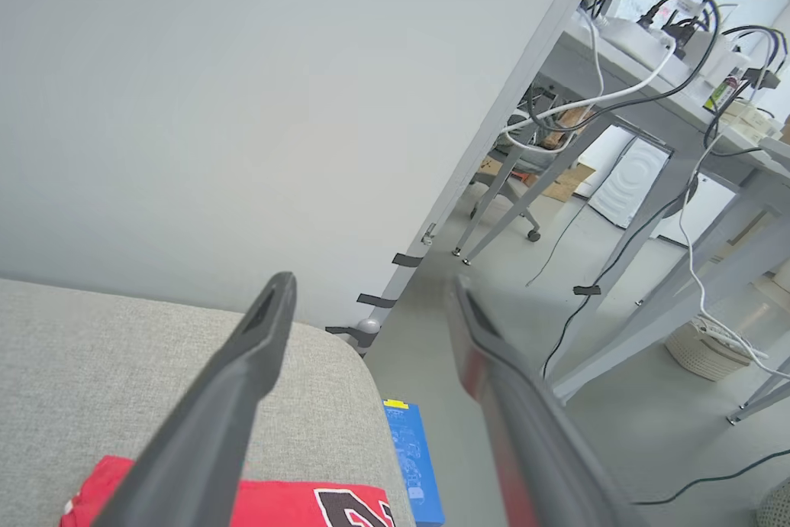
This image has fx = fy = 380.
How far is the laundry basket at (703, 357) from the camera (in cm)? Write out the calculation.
Physical span ~ 16.1 cm
Opposite edges: (692, 372), (717, 339)
Span in pixels = sqrt((717 - 692)**2 + (372 - 339)**2) = 41 px
Distance = focal length * physical span / span in pixels = 380 * 16.1 / 41 = 149.2 cm
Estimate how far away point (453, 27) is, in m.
0.392
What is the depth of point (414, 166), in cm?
48.9
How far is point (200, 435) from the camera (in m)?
0.061
